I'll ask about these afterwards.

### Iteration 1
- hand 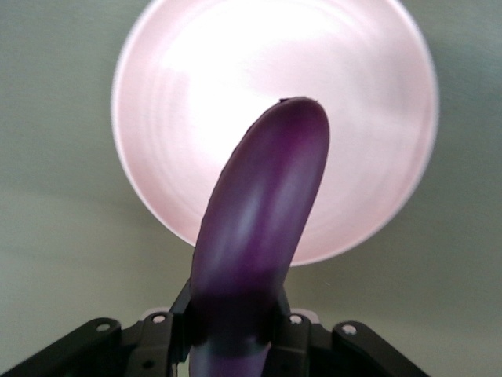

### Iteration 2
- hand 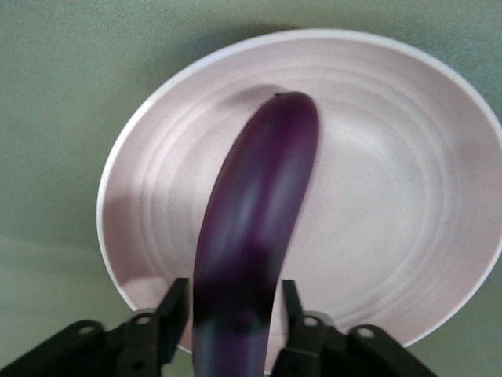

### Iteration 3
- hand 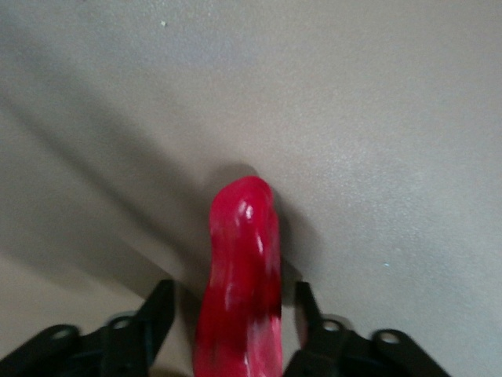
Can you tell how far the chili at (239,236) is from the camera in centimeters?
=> 11.8cm
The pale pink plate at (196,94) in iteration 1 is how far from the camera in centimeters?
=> 19.8cm
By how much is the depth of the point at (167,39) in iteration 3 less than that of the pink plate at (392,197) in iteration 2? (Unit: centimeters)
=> 4.0cm
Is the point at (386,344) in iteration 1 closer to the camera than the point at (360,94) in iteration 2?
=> yes
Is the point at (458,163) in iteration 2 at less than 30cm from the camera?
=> yes
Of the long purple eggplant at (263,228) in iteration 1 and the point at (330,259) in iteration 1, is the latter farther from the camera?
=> yes
